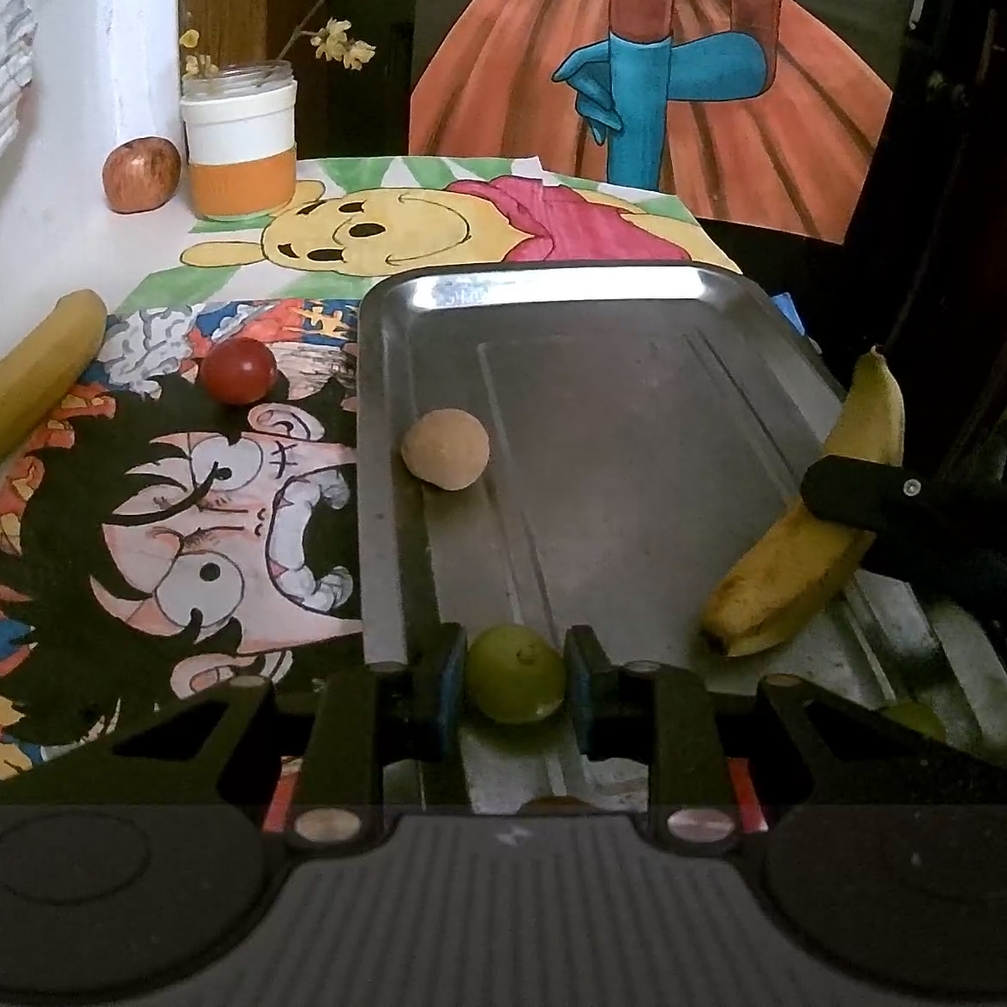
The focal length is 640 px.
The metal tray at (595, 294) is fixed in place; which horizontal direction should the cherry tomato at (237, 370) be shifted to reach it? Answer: Right.
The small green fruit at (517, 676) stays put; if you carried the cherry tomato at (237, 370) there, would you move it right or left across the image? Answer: Right.
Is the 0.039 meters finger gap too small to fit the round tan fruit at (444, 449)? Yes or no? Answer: No.
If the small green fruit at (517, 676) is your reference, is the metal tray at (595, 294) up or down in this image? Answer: Up.
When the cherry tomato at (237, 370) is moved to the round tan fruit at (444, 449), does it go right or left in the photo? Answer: Right.
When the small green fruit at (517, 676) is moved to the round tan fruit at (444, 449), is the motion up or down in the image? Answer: Up.
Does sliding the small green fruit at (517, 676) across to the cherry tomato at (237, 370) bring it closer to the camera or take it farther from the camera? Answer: Farther.
